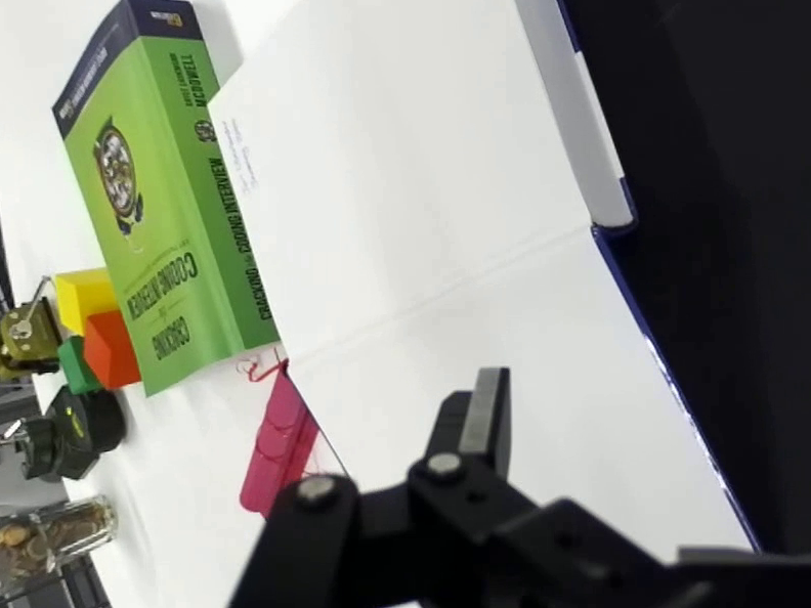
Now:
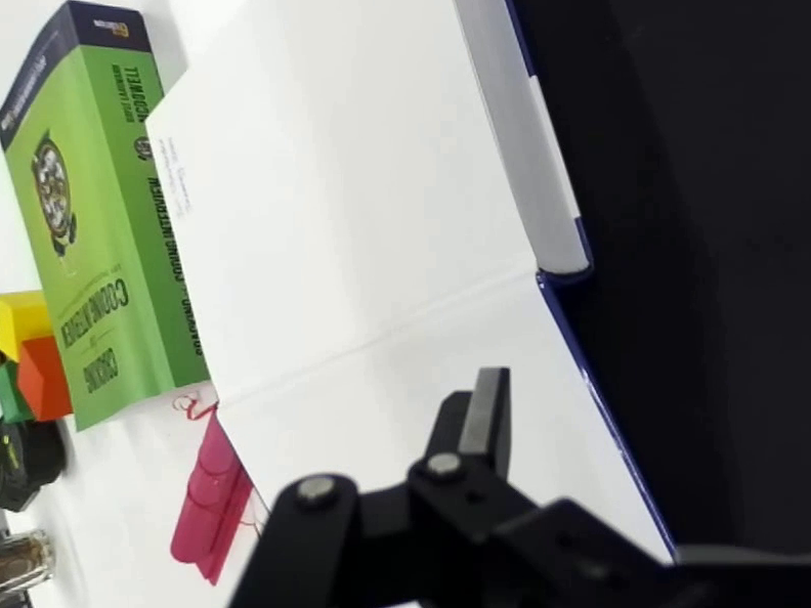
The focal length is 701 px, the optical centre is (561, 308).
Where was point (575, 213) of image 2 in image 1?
[620, 173]
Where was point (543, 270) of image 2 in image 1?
[596, 224]
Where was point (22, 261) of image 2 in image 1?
[83, 241]
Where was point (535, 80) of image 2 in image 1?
[580, 55]
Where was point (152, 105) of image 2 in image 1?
[210, 90]
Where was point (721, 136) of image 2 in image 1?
[750, 101]
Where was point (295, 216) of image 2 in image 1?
[360, 187]
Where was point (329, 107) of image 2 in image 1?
[391, 87]
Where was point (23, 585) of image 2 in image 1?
[87, 547]
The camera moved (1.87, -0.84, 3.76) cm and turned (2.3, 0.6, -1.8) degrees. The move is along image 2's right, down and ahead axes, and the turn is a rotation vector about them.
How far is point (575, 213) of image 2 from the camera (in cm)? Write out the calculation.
In image 1: (620, 173)
Lens distortion: small
With the camera's turn undone = (620, 173) rotated by (-2.3, -0.6, 1.8) degrees = (616, 204)
Parallax in x = 616 - 575 = 41 px
Pixels from centre = 616 - 561 = 55 px
Depth = (focal length × move right - pixels from centre × move ahead) / parallax = (701 × 1.87 - 55 × 3.76) / 41 = (1310.87 - 206.8) / 41 = 1104.07 / 41 = 26.9 cm
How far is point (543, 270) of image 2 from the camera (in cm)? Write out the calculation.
In image 1: (596, 224)
Lens distortion: small
With the camera's turn undone = (596, 224) rotated by (-2.3, -0.6, 1.8) degrees = (591, 253)
Parallax in x = 591 - 543 = 48 px
Pixels from centre = 591 - 561 = 30 px
Depth = (focal length × move right - pixels from centre × move ahead) / parallax = (701 × 1.87 - 30 × 3.76) / 48 = (1310.87 - 112.8) / 48 = 1198.07 / 48 = 25.0 cm
